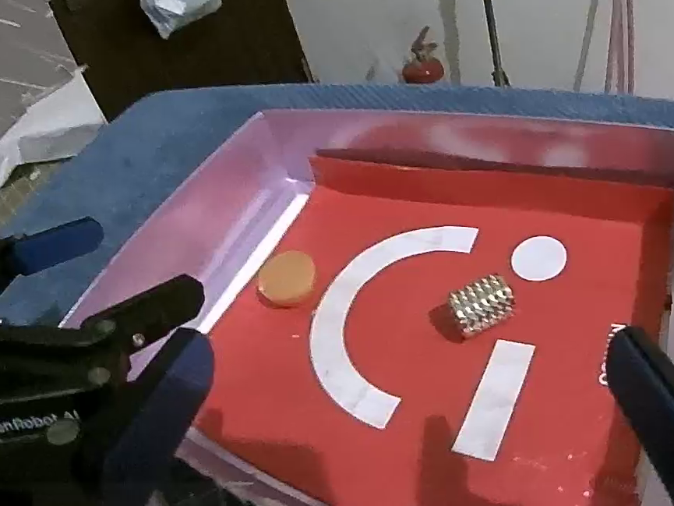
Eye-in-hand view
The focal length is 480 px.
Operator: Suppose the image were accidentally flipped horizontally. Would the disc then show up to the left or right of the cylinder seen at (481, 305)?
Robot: Right
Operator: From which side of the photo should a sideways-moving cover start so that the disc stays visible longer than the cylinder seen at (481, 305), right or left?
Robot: Right
